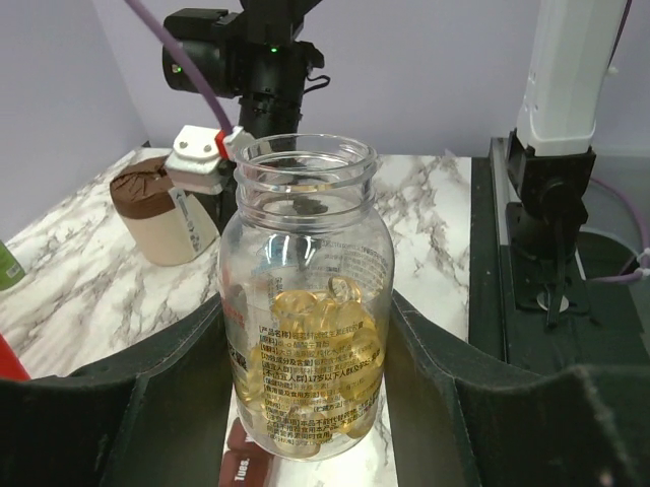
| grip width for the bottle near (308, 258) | 4.7 centimetres |
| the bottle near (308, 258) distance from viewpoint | 9.7 centimetres |
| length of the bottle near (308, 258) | 9.6 centimetres |
